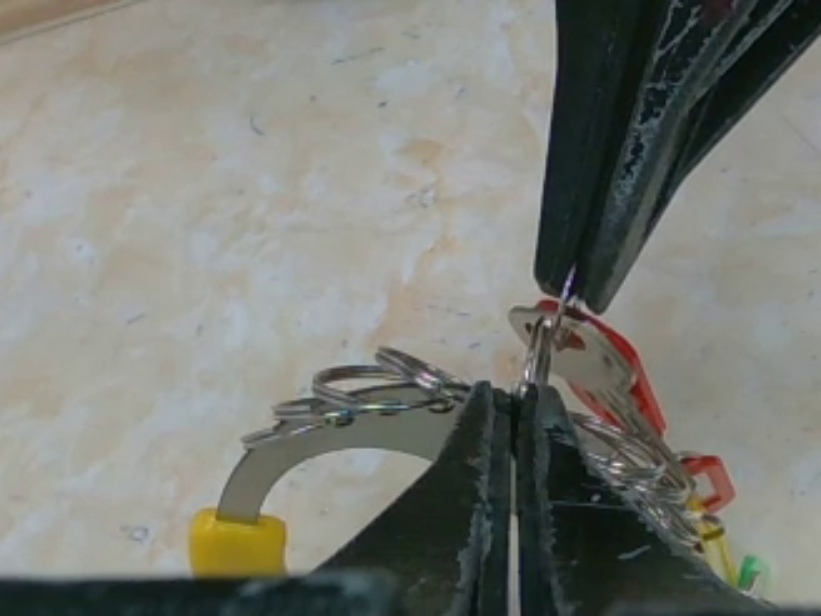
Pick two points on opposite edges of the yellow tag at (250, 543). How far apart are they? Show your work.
True size ~ 1.5 cm
Opposite edges: (191, 543), (284, 543)
Size in the image = 284 - 191 = 93 px
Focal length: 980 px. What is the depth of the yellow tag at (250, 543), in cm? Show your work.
Depth = focal length * true size / size in the image = 980 * 1.5 / 93 = 15.8 cm
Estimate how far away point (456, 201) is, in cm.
36.8
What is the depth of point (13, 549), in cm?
31.8
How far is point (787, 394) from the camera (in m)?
0.287
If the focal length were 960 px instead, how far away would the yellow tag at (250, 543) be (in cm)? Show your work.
Depth = focal length * true size / size in the image = 960 * 1.5 / 93 = 15.5 cm
